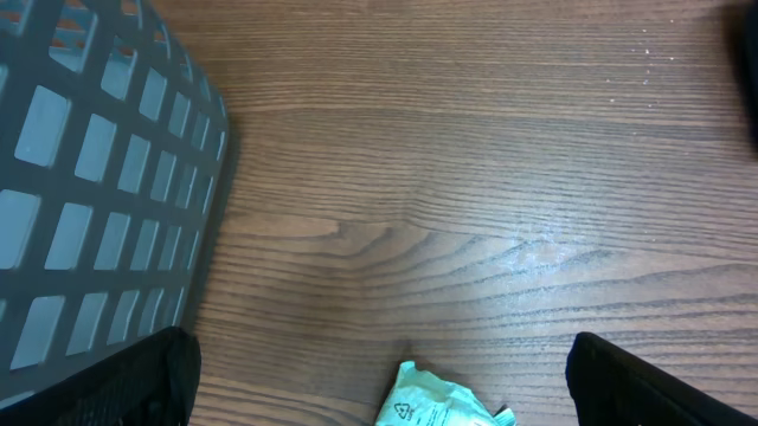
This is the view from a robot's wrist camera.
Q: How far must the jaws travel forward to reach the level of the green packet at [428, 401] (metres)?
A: 0.088 metres.
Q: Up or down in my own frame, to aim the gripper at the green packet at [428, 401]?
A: Down.
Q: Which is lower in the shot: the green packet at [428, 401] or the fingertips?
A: The green packet at [428, 401].
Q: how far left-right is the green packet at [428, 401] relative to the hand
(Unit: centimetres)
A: Right by 3.0 centimetres.
